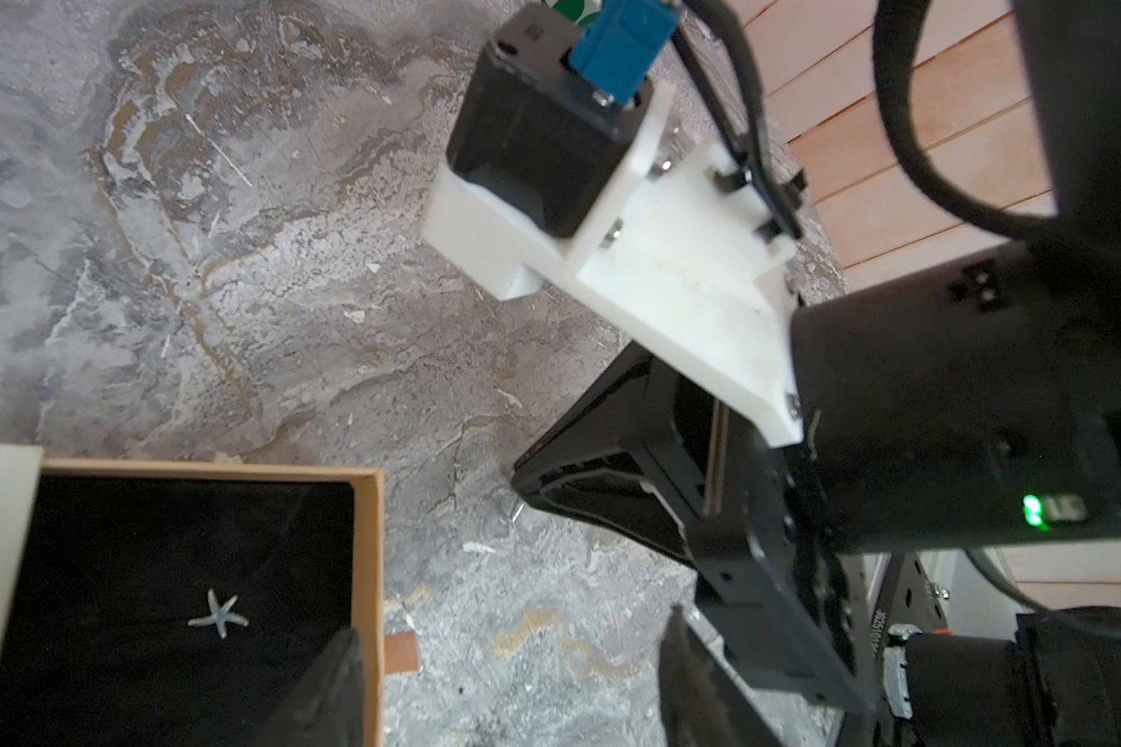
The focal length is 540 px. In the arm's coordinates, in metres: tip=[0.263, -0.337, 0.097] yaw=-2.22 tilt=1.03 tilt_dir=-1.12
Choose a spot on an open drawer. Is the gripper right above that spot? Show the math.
Open drawer: pixel (369, 553)
Where the gripper would land: (339, 621)
Error right in the picture: about -0.006 m (measured parallel to the ground, though from here the point appears right of the landing spot)
Error up in the picture: about 0.016 m
Picture right, in the arm's axes = (cos(yaw), sin(yaw)) = (cos(-2.22), sin(-2.22)) = (-0.605, -0.797)
Picture up, in the arm's axes = (-sin(yaw), cos(yaw)) = (0.797, -0.605)
Move = error right * picture right + error up * picture up = -0.006 * (-0.605, -0.797) + 0.016 * (0.797, -0.605) = (0.016, -0.005) m
Goal = tip + move = (0.263, -0.337) + (0.016, -0.005) = (0.279, -0.342) m
Distance to move = sqrt(0.016^2 + (-0.005)^2) = 0.017 m
Lined up (within 0.02 m)? 0.017 < 0.02, so yes
